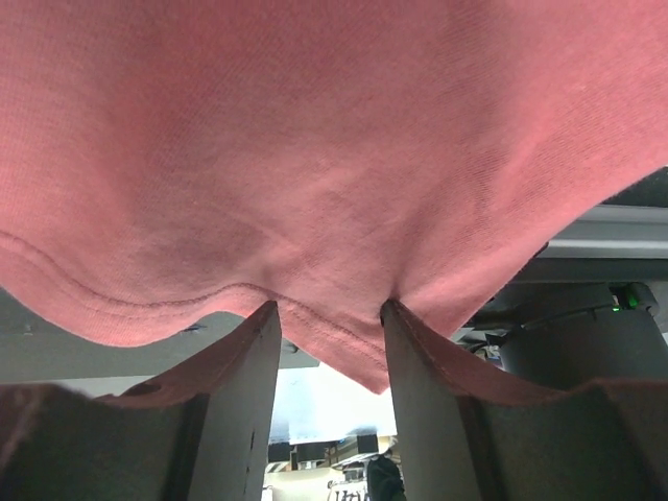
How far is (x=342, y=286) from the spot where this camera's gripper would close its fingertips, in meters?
0.026

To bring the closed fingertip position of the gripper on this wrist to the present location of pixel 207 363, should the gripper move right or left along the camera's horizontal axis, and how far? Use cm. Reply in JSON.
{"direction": "left", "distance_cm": 2.6}

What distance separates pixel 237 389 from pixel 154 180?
0.047 metres

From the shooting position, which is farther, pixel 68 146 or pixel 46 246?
pixel 46 246

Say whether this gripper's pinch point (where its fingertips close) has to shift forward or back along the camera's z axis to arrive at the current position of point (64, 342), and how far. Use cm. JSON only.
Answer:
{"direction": "forward", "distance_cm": 2.3}

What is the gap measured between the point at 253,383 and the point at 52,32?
0.078m

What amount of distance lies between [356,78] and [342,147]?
17 mm

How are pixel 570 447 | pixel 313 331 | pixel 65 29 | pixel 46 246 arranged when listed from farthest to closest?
pixel 313 331 > pixel 46 246 > pixel 65 29 > pixel 570 447

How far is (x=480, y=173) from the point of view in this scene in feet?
0.302

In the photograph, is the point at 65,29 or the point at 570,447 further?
the point at 65,29

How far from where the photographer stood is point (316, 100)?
2.94 inches

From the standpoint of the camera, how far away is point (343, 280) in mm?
122

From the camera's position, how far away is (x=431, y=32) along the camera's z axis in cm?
6.5

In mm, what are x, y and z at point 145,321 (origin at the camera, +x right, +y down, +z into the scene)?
(-56, 19, 119)

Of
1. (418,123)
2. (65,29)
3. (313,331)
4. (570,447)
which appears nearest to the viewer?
(570,447)

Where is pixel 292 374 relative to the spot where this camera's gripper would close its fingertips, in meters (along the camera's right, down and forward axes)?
(-0.023, 0.051, 0.089)

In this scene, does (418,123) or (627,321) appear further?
(627,321)

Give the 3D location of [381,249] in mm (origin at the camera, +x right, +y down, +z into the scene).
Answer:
(13, -2, 113)

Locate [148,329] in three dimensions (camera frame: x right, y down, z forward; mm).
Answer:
(-56, 22, 121)

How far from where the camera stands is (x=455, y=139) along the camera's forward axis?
3.34 inches

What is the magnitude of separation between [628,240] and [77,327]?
7.85 inches

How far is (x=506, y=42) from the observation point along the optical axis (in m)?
0.067

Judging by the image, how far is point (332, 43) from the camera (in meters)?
0.065

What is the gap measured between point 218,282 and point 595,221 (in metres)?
0.144

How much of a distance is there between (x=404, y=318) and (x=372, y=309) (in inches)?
0.82

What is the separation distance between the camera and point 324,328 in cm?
14.1

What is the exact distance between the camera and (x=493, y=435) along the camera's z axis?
5.0 cm
